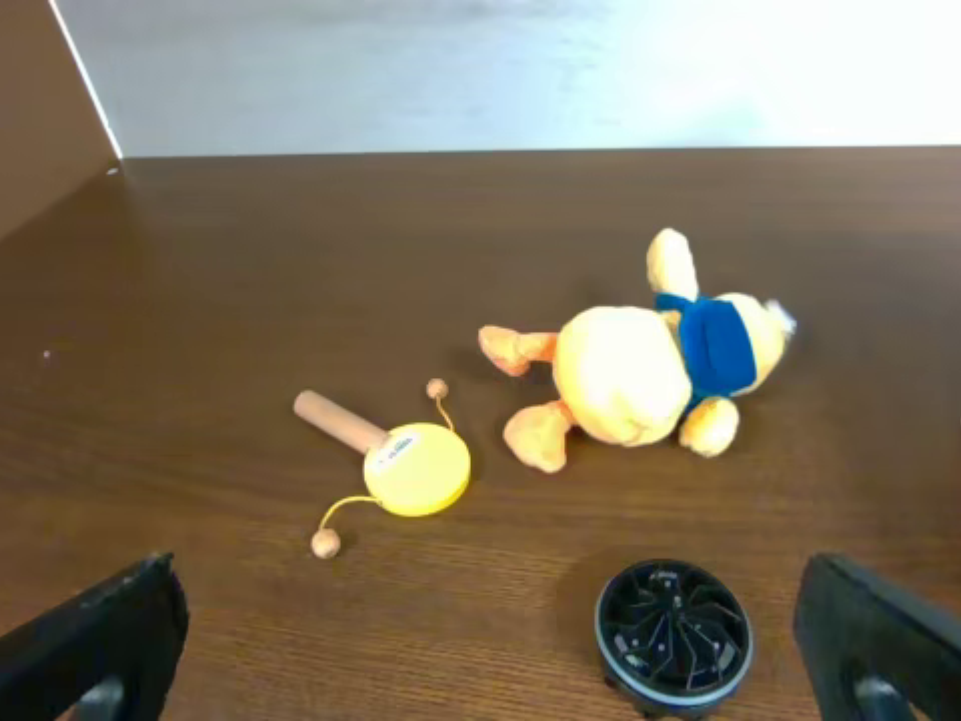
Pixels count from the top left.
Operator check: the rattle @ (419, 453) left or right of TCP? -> left
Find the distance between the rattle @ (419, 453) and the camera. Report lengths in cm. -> around 30.9 cm
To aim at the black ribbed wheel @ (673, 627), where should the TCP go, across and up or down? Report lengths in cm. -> 6.1 cm right and 10.4 cm down
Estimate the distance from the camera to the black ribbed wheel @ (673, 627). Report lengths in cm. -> around 21.8 cm
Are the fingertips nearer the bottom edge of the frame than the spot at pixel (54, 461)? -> yes
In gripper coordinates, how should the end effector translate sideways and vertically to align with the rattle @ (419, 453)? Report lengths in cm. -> 3.6 cm left and 10.3 cm down
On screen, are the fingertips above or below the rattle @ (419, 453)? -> below
